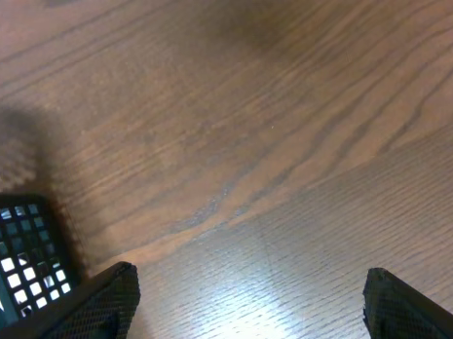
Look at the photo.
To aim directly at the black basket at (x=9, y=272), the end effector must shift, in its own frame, down.
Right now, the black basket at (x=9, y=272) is 0.208 meters from the gripper tips.
